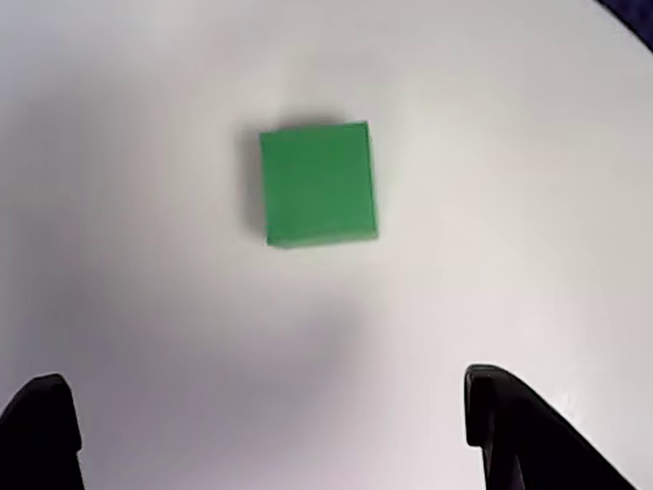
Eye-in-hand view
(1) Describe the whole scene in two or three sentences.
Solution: A green block with a square face sits on a smooth white surface, with soft shadows around it. Two black gripper fingers reach in from the bottom corners of the view. A dark blue patch shows in the top right corner.
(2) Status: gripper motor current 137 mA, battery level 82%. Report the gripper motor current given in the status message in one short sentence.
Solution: The gripper motor current is 137 mA.
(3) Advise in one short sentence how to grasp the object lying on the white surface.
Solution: Line the fingers up with two opposite flat sides of the block and close gently.
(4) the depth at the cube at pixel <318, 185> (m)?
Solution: 0.143 m
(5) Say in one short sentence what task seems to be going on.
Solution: The gripper seems to be open and approaching the block, perhaps to pick it up.
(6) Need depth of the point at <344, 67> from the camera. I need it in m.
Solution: 0.161 m
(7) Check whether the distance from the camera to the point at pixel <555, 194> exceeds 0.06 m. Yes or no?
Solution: yes
